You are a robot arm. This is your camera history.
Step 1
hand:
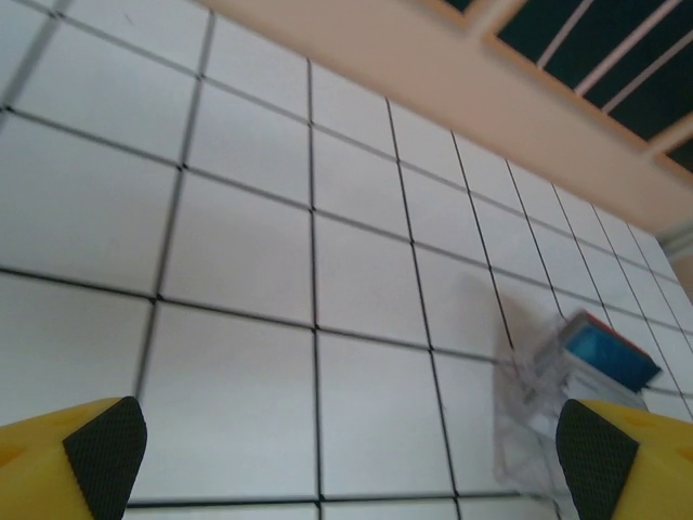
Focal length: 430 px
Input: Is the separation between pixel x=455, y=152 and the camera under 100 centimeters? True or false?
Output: True.
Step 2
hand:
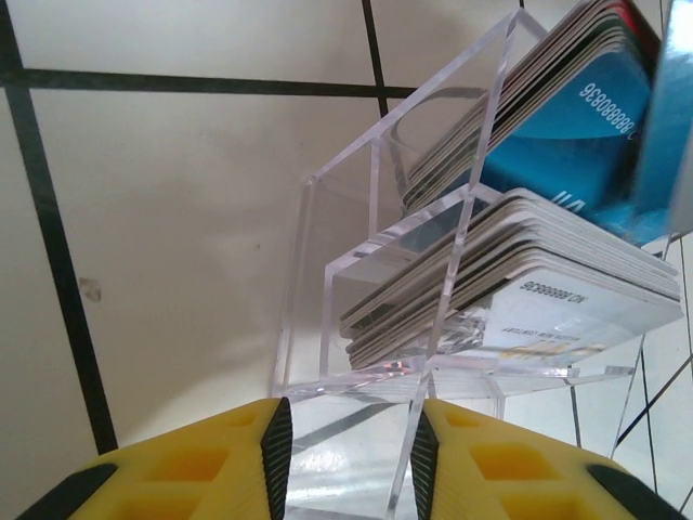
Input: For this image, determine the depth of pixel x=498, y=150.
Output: Roughly 8 centimeters.
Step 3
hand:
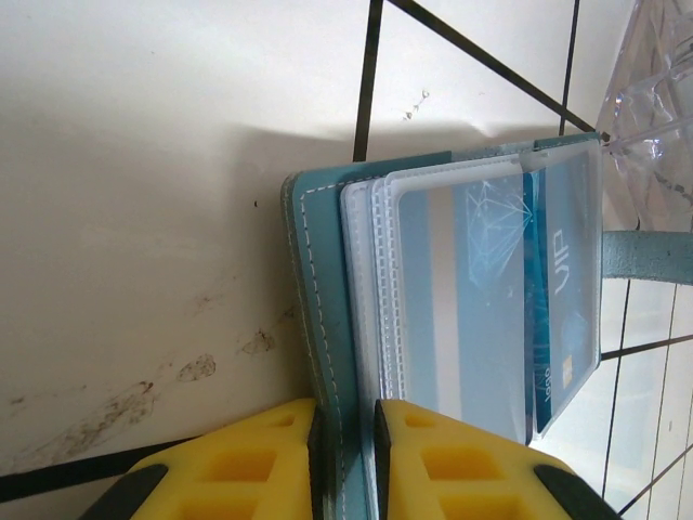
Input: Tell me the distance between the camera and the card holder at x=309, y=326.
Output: I'd say 8 centimeters.
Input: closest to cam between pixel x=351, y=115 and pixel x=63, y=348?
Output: Pixel x=63, y=348 is nearer.
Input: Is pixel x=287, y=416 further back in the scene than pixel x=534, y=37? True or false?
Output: False.
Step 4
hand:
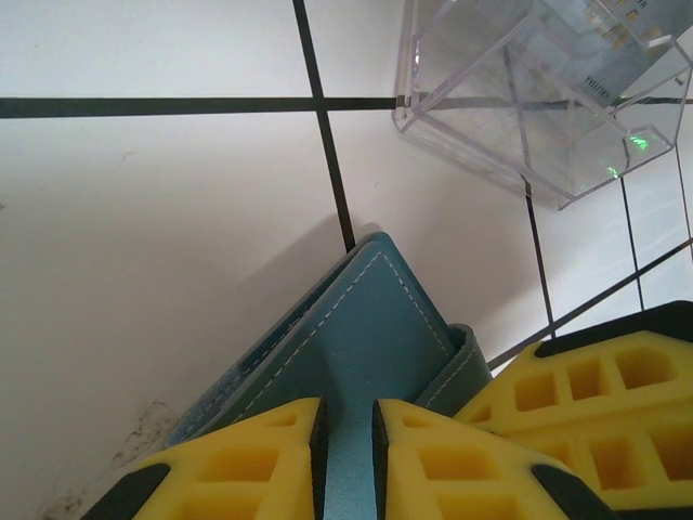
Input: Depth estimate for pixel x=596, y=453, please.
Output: 9 centimeters, roughly.
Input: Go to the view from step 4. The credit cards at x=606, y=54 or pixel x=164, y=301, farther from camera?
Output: The credit cards at x=606, y=54, by depth.
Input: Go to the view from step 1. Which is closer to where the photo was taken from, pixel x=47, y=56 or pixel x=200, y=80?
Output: Pixel x=47, y=56 is closer.
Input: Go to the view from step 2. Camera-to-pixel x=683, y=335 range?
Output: 33 centimeters or so.
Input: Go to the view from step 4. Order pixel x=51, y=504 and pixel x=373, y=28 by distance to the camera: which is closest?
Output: Pixel x=51, y=504.
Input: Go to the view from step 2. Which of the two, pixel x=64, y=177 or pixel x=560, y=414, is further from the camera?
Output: Pixel x=560, y=414, it's more distant.
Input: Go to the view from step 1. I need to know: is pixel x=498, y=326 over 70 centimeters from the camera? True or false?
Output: False.
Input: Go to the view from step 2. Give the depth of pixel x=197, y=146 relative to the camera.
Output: Close to 11 centimeters.
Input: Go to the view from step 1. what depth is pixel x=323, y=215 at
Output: Roughly 34 centimeters from the viewpoint.
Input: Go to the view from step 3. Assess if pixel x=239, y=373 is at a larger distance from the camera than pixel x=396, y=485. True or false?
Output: True.
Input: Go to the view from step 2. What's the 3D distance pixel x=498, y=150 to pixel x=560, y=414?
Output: Roughly 18 centimeters in a straight line.
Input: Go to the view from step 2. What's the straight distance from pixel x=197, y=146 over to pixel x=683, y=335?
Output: approx 39 centimeters
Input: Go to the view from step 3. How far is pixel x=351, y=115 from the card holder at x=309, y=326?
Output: Approximately 5 centimeters.
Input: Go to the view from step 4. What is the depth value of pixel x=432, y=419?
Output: I'd estimate 8 centimeters.
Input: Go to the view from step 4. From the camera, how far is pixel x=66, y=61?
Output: That's 9 centimeters.
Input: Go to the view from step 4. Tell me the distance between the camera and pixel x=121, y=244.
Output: Maybe 9 centimeters.
